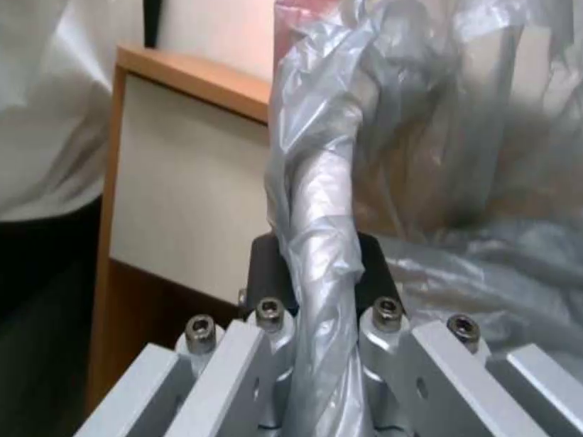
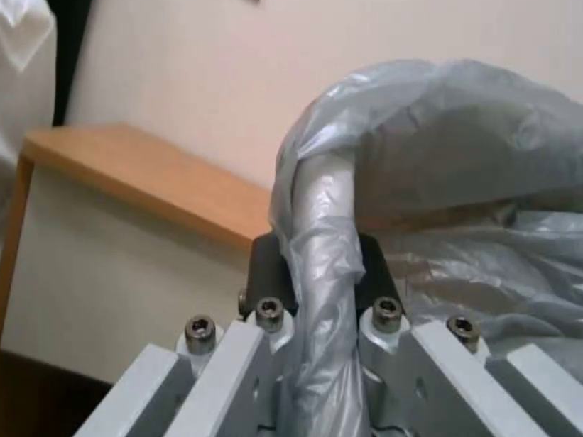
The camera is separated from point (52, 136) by 0.311 m.
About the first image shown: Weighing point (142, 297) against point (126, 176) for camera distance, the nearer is point (126, 176).
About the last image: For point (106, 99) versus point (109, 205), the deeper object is point (106, 99).
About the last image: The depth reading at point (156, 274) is 0.323 m.
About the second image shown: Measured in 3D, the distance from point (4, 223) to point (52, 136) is 0.152 m.
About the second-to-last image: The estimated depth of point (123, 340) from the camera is 0.439 m.
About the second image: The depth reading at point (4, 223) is 0.389 m.
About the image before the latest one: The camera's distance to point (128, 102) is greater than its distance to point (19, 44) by 0.131 m.
